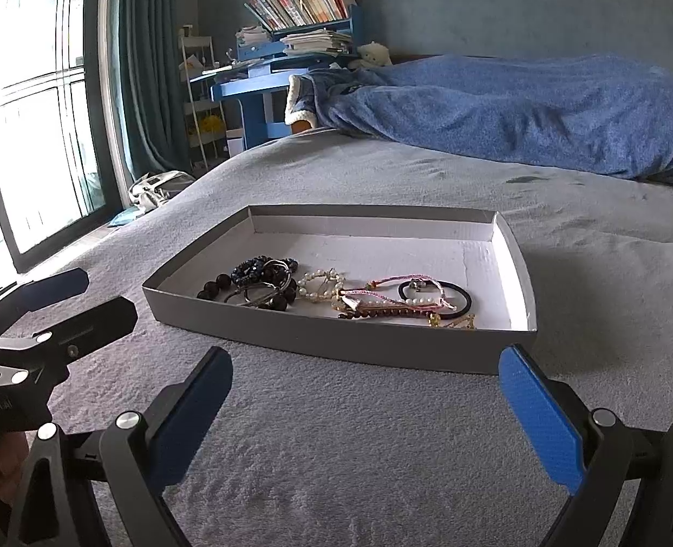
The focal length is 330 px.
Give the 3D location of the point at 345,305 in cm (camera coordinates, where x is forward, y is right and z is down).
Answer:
(25.6, 0.7, 2.5)

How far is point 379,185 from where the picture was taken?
54.4 cm

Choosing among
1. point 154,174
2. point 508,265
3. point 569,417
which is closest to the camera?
point 569,417

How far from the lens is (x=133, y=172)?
5.388ft

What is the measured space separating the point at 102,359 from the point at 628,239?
1.965 feet

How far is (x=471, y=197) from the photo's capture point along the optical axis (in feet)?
1.55

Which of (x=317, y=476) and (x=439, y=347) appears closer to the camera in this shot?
(x=317, y=476)

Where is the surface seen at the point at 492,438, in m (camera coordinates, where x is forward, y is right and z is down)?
(0.145, 0.080, 0.088)

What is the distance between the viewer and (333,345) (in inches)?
8.02

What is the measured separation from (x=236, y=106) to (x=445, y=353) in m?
2.24

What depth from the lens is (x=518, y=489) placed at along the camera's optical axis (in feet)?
0.38

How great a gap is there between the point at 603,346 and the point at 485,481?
141mm

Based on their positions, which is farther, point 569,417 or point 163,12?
point 163,12

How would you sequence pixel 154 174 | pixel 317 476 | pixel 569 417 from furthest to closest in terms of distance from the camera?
pixel 154 174
pixel 317 476
pixel 569 417

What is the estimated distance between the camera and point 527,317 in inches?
7.18

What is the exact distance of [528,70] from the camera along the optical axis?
0.82 m

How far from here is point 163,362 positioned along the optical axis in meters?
0.22

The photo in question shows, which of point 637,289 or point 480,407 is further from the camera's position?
point 637,289

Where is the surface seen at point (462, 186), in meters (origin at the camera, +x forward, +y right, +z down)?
(0.512, 0.208, -0.144)

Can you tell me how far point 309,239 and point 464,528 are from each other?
0.32m

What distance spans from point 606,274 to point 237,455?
1.157ft

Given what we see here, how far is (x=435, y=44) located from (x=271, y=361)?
69.14 inches

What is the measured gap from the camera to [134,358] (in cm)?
22.2
